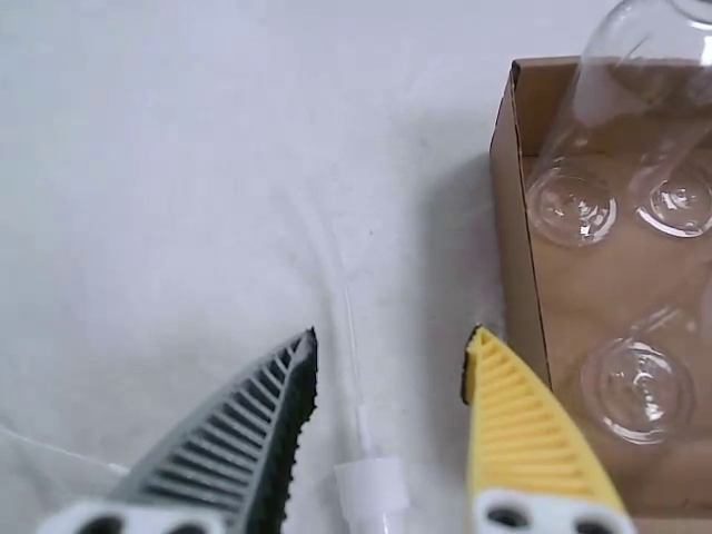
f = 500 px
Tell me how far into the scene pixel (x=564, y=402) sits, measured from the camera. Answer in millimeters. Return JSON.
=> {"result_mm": 184}
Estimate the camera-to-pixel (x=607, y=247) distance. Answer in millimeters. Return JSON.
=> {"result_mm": 211}
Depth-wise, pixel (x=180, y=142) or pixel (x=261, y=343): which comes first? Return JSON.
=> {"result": "pixel (x=261, y=343)"}
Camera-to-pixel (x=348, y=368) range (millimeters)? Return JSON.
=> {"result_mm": 196}
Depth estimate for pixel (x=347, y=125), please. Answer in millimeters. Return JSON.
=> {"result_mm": 255}
